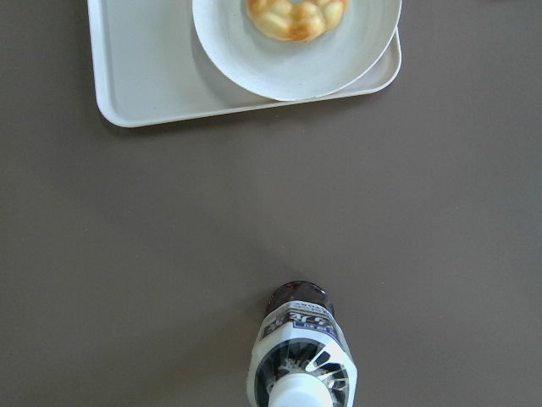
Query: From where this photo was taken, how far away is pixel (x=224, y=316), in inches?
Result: Approx. 15.4 inches.
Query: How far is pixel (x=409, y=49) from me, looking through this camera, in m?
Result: Approx. 0.390 meters.
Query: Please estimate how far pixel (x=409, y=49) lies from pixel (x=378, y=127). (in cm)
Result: Approx. 8.4 centimeters.
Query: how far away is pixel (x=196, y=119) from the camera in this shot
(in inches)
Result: Approx. 15.9 inches.
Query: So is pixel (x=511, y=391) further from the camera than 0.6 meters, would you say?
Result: No.
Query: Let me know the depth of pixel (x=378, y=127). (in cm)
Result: Approx. 38.9 centimeters.
